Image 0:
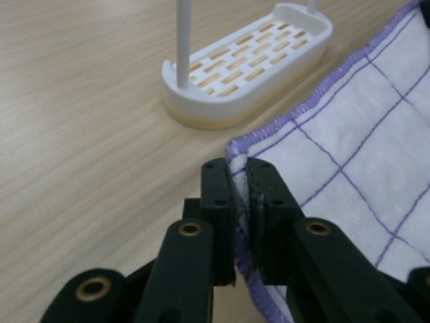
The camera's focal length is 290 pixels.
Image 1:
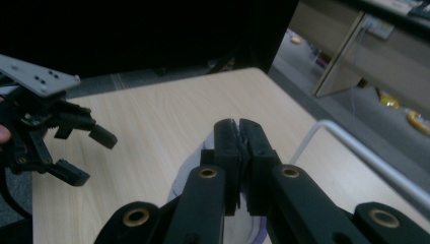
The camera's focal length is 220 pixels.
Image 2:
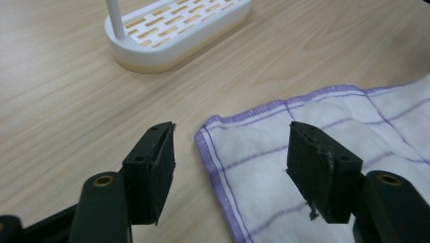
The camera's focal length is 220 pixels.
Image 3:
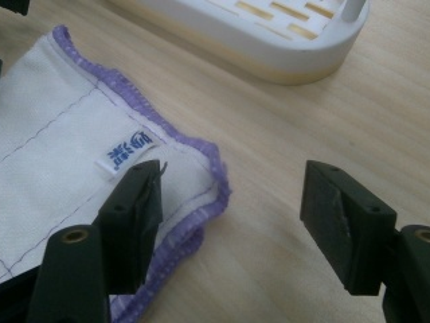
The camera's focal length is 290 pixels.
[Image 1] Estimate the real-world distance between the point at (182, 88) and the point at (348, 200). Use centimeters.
43.2cm
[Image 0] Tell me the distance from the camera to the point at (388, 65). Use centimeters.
20.4cm
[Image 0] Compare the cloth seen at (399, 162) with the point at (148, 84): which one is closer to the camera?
the cloth seen at (399, 162)
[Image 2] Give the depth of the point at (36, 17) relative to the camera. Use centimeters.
20.6cm
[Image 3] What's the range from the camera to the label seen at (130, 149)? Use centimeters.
13.3cm
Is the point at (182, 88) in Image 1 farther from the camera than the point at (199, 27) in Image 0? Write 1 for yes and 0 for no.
1
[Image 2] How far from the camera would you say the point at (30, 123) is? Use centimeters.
15.3cm
